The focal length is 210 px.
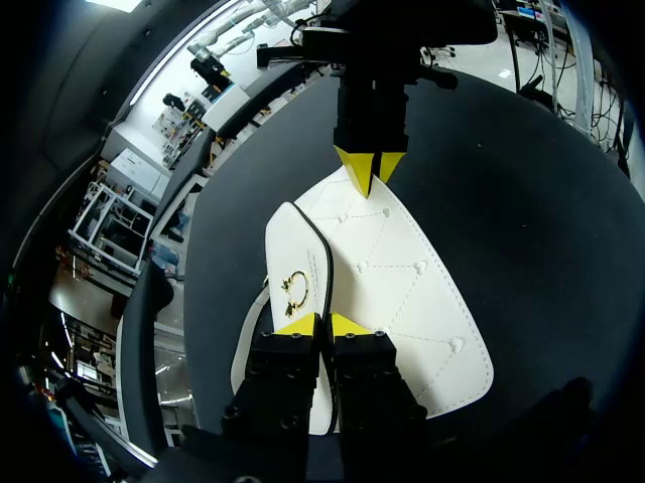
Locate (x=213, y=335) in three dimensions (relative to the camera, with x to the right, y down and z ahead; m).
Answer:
(-0.168, 0.149, 0.275)

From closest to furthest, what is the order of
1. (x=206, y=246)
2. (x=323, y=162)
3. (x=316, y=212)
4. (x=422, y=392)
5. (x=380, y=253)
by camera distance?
1. (x=422, y=392)
2. (x=380, y=253)
3. (x=316, y=212)
4. (x=323, y=162)
5. (x=206, y=246)

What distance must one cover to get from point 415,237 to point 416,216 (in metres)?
0.080

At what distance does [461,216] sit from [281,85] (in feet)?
4.519

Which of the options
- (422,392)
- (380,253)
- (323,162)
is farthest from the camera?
(323,162)

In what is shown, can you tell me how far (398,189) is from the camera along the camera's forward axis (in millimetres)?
213

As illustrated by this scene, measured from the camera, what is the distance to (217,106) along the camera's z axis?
3.610ft

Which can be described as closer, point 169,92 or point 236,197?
point 236,197

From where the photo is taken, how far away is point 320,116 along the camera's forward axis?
392 millimetres

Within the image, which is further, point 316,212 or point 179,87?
point 179,87

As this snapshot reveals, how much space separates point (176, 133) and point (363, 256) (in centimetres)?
570.1

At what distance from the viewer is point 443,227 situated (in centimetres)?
16.8

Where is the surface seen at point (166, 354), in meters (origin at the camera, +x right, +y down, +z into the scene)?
(-1.400, 1.041, 1.328)

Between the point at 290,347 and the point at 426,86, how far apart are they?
0.406m

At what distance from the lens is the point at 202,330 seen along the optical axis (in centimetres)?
29.8

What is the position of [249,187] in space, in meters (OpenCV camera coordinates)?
(-0.150, -0.107, 0.414)

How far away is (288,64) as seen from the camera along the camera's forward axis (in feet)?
3.768

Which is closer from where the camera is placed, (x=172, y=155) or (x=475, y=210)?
(x=475, y=210)

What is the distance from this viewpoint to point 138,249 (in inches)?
101.66

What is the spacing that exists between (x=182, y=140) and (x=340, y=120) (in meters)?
5.560

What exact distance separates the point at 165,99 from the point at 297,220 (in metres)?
5.303

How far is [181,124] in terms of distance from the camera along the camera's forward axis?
3.704 meters

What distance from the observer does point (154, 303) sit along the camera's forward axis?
28.39 inches
